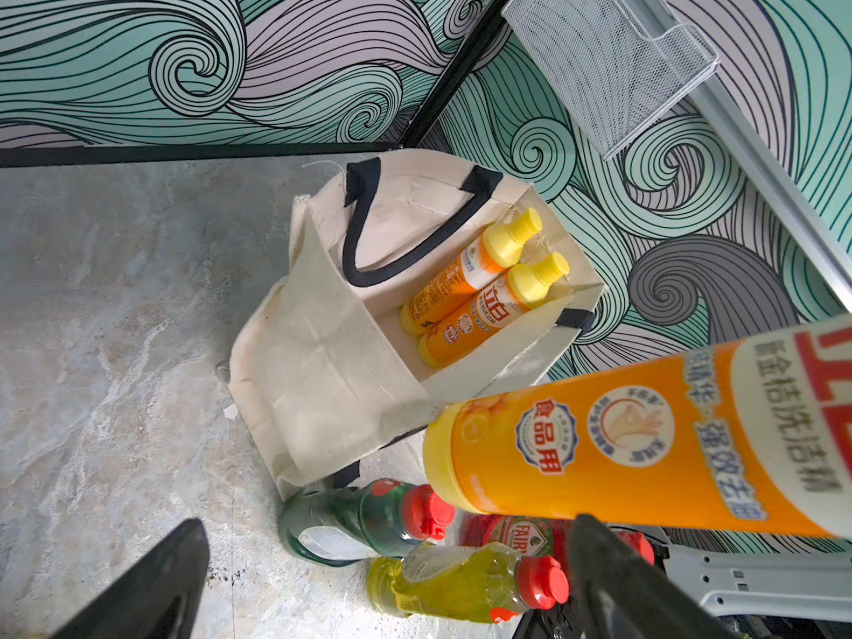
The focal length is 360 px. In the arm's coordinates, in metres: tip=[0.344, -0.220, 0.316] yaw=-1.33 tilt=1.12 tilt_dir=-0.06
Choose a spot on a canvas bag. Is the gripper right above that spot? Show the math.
Canvas bag: at (325, 357)
Going straight down, the gripper lands at: (208, 557)
Gap right in the picture ≈ 0.022 m
Gap up in the picture ≈ 0.106 m
Picture right, in the arm's axes = (cos(yaw), sin(yaw)) = (cos(-1.33), sin(-1.33)) = (0.238, -0.971)
Picture up, in the arm's axes = (-sin(yaw), cos(yaw)) = (0.971, 0.238)
Move = gap right · picture right + gap up · picture up = 0.022 · (0.238, -0.971) + 0.106 · (0.971, 0.238) = (0.108, 0.004) m
Goal = tip + move = (0.344, -0.220) + (0.108, 0.004) = (0.452, -0.216) m
Distance to move = √(0.108² + 0.004²) = 0.108 m
Lined up (within 0.02 m)? 0.108 ≥ 0.02, so no
